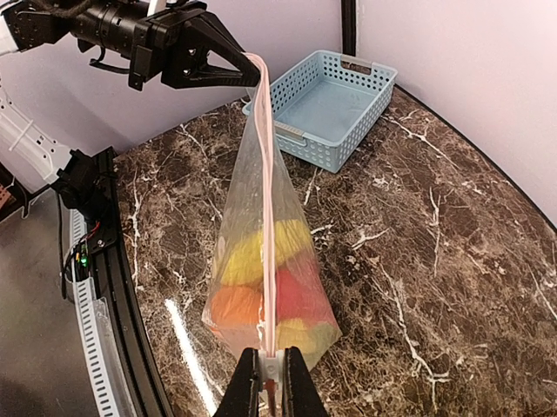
Relative to the surface at (465, 323), the surface at (482, 146) is further back by 0.182 m.
The distance between the lens and the surface at (77, 142) is 0.625 m.
Of the surface at (71, 20) and the surface at (23, 123), the one nearer the lens is the surface at (71, 20).
The distance between the lens and the surface at (106, 139) is 0.666 m.
